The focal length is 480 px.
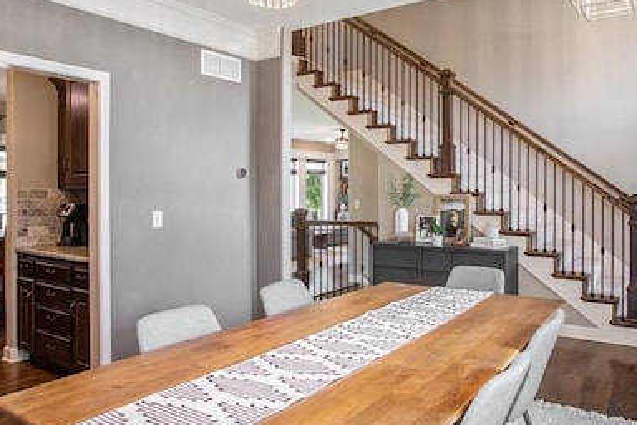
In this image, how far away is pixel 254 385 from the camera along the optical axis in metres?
1.54

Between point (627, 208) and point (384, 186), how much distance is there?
8.88ft

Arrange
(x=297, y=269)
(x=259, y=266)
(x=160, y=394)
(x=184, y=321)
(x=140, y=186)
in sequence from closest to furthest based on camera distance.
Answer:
(x=160, y=394), (x=184, y=321), (x=140, y=186), (x=259, y=266), (x=297, y=269)

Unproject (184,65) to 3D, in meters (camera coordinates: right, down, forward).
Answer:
(-0.97, -1.10, 3.74)

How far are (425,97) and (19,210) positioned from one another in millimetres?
4259

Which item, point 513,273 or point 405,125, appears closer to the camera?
point 513,273

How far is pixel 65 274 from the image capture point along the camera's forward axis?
380 cm

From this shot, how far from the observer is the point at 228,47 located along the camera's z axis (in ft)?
13.2

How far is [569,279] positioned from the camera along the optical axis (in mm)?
4233

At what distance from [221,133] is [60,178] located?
5.59 ft

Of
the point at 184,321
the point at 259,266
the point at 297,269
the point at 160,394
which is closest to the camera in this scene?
the point at 160,394

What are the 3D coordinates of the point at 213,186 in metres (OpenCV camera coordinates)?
(-0.80, -0.21, 3.96)

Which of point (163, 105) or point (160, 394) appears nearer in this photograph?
point (160, 394)

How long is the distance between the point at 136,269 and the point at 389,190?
10.4ft

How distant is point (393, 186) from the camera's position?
18.2 feet

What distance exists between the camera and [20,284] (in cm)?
431

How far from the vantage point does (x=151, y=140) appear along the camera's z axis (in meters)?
3.55

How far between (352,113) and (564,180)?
2509 millimetres

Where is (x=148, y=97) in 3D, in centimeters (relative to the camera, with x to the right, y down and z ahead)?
(-115, -81, 352)

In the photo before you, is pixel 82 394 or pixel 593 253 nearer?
pixel 82 394

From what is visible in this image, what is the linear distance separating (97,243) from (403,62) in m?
4.11

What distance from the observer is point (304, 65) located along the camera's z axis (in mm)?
5980

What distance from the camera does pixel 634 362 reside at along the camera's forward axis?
3.54m
